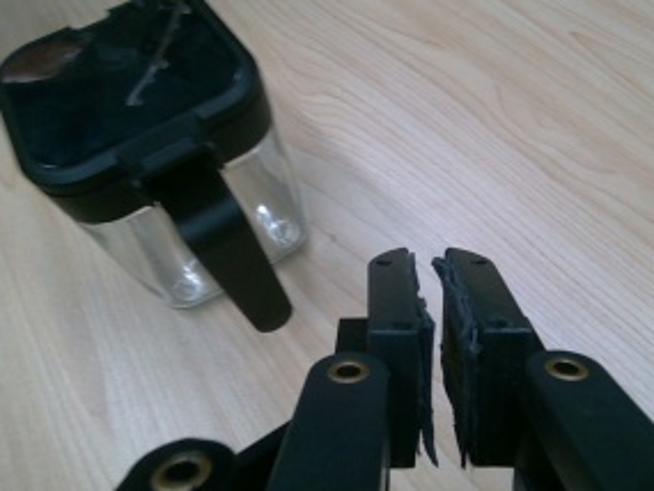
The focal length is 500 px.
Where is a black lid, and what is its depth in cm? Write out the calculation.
Location: (122, 88)
Edge pixels: (16, 155), (250, 55)
Span in the image = √((250 − 16)² + (155 − 55)²) = 254 px
Physical span ≈ 7.1 cm
Depth = focal length × physical span / span in the image = 500 × 7.1 / 254 = 14.0 cm
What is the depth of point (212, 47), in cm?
15.5
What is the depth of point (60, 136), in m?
0.138
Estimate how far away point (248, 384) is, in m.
0.191
